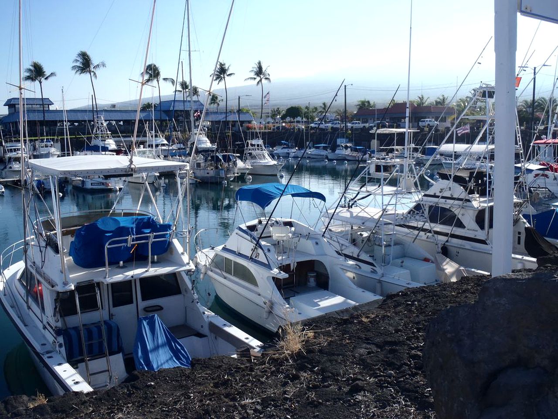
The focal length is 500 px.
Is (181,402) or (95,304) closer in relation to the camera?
(181,402)

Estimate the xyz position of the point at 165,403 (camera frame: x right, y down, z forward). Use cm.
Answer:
(-120, 204, 526)

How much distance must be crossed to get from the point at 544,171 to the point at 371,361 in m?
22.9

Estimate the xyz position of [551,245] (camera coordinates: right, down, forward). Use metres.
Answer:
(7.09, 0.94, 13.05)

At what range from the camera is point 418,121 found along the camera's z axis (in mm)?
78500

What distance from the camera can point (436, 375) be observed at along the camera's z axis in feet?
10.7

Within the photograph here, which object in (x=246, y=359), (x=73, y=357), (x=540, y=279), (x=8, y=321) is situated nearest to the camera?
(x=540, y=279)

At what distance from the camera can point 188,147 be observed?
4225cm

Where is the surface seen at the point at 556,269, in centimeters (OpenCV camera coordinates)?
(219, 47, 397)

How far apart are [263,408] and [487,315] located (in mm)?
2435

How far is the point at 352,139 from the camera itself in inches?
3029

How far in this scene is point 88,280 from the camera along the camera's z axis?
8828 mm

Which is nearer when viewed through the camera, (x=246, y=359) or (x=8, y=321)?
(x=246, y=359)

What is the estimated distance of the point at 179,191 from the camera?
1007cm

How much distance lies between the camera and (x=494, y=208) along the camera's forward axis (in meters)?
5.00

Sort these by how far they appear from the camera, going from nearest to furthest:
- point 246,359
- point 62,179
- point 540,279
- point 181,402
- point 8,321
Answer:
point 540,279
point 181,402
point 246,359
point 8,321
point 62,179

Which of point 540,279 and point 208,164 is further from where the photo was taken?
point 208,164

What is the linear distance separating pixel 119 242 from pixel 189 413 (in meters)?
5.00

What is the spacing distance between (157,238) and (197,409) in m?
5.01

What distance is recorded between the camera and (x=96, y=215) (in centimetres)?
1213

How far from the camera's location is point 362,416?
14.1 ft

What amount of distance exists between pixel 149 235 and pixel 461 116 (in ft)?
30.1

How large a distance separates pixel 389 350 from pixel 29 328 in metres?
7.62
